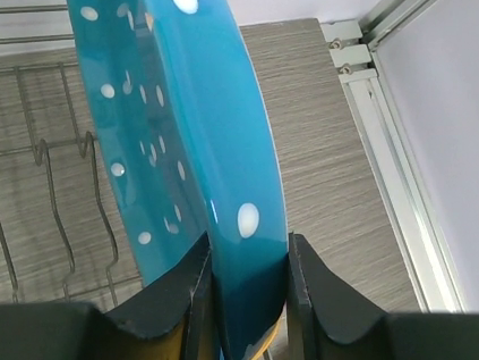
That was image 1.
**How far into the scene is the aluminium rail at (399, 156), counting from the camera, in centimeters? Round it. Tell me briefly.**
Roughly 49 cm.

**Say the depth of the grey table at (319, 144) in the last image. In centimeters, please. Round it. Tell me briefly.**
About 43 cm from the camera.

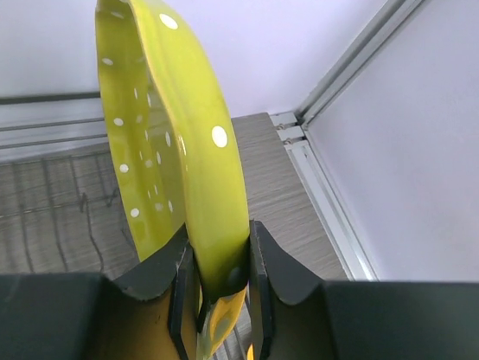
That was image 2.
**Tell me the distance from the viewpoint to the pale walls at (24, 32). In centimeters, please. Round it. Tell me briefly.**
Somewhere near 26 cm.

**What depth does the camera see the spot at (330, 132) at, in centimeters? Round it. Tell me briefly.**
Depth: 61 cm.

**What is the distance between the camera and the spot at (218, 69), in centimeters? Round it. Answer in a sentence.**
That's 42 cm.

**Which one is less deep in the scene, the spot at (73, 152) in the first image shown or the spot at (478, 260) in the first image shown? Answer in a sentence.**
It's the spot at (73, 152) in the first image shown.

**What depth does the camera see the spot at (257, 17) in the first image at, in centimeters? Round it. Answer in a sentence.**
That's 43 cm.

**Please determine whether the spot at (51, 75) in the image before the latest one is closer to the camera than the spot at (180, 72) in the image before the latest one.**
no

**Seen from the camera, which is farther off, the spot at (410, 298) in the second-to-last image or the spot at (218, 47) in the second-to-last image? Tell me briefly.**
The spot at (410, 298) in the second-to-last image, I'd say.

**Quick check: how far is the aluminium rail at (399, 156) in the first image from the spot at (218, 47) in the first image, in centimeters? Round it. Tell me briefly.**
About 43 cm, straight-line.

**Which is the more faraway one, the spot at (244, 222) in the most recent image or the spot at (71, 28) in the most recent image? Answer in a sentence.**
That would be the spot at (71, 28) in the most recent image.

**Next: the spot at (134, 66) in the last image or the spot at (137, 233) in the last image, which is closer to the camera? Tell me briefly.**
the spot at (134, 66) in the last image

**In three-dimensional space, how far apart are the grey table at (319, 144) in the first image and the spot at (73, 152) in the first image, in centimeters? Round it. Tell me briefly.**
Straight line: 22 cm.

